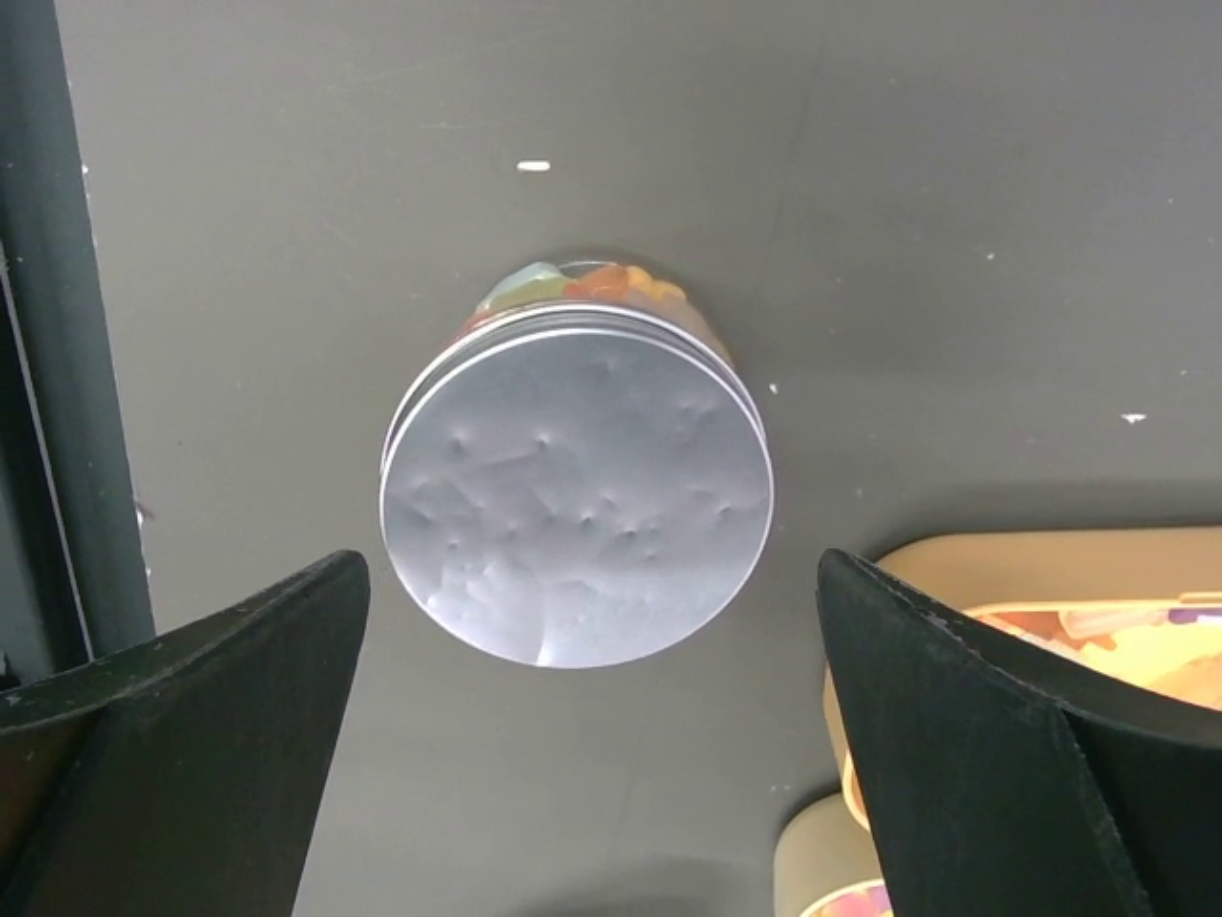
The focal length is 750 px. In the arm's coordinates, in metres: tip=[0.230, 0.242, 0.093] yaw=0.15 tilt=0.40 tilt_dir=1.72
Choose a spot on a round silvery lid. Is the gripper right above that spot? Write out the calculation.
Round silvery lid: at (579, 478)
Spot straight below the gripper: (592, 534)
Offset right in the picture ≈ -0.002 m
Offset up in the picture ≈ 0.012 m
Picture right, in the arm's axes = (cos(yaw), sin(yaw)) = (cos(0.15), sin(0.15)) = (0.989, 0.149)
Picture up, in the arm's axes = (-sin(yaw), cos(yaw)) = (-0.149, 0.989)
Move = offset right × picture right + offset up × picture up = -0.002 × (0.989, 0.149) + 0.012 × (-0.149, 0.989) = (-0.004, 0.012) m
New position = tip + move = (0.230, 0.242) + (-0.004, 0.012) = (0.226, 0.254) m
Length of the move = √((-0.004)² + 0.012²) = 0.013 m
Lined up (within 0.02 m)? 0.013 < 0.02, so yes
